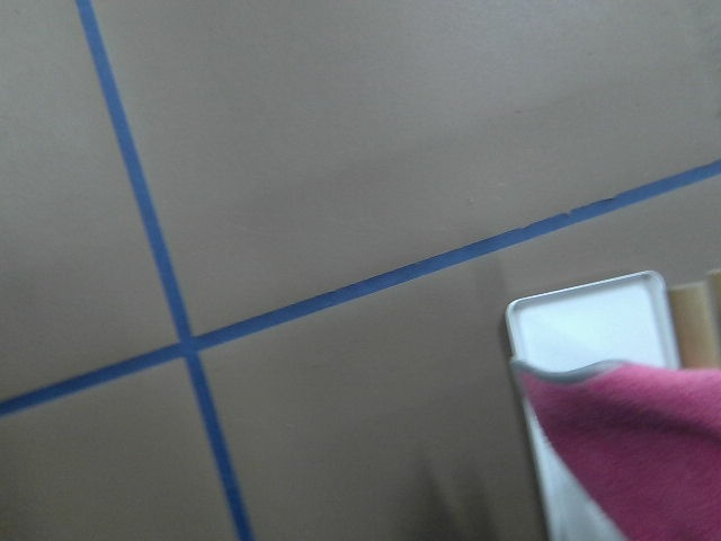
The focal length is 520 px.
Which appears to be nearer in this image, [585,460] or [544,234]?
[585,460]

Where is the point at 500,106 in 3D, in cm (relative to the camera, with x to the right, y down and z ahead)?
(9.7, -11.6, 36.4)

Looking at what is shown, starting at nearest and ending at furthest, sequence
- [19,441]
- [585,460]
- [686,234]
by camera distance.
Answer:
[585,460] → [19,441] → [686,234]

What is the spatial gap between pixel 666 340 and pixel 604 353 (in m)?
0.044

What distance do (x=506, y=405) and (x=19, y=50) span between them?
405mm

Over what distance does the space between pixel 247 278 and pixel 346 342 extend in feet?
0.255

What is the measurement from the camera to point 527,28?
1.212 feet

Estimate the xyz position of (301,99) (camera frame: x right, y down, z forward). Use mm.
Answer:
(-41, -119, 358)

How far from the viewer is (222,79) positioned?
0.357 meters

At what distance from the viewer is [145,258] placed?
34.5cm

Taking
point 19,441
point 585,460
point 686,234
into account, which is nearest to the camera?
point 585,460

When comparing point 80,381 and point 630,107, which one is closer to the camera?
point 80,381

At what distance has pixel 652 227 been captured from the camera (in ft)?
1.185

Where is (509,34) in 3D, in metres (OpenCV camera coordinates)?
(0.105, -0.168, 0.369)

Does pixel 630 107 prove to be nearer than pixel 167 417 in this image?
No

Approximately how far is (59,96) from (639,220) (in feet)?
1.325

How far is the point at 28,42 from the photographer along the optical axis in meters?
0.354

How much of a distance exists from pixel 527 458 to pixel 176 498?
0.228 meters

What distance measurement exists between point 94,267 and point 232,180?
0.106 meters

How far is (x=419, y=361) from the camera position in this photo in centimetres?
34.7

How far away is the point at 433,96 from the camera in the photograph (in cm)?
36.2

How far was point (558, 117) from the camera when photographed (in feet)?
1.197

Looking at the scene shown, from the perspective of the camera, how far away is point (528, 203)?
1.178ft
